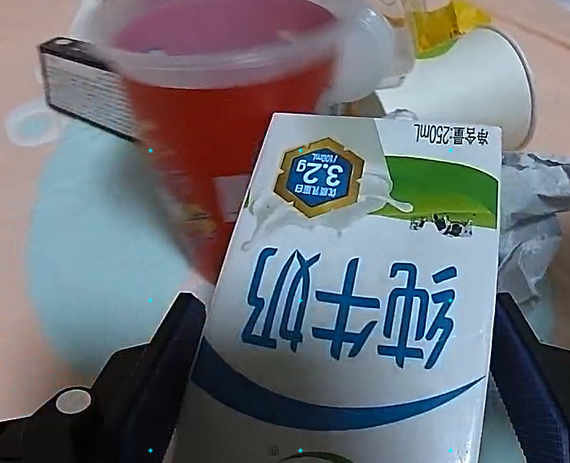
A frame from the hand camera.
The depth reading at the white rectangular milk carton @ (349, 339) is 9.9 centimeters.
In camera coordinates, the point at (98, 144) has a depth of 27.2 centimeters.
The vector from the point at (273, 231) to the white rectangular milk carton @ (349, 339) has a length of 3.1 centimeters.
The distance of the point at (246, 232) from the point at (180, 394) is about 4.0 centimeters.
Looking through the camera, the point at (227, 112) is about 13.4 centimeters away.
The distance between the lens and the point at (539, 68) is 34.1 centimeters.
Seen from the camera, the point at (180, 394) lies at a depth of 10.0 centimeters.
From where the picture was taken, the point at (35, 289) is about 20.0 centimeters away.
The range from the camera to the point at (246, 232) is 11.6 centimeters.
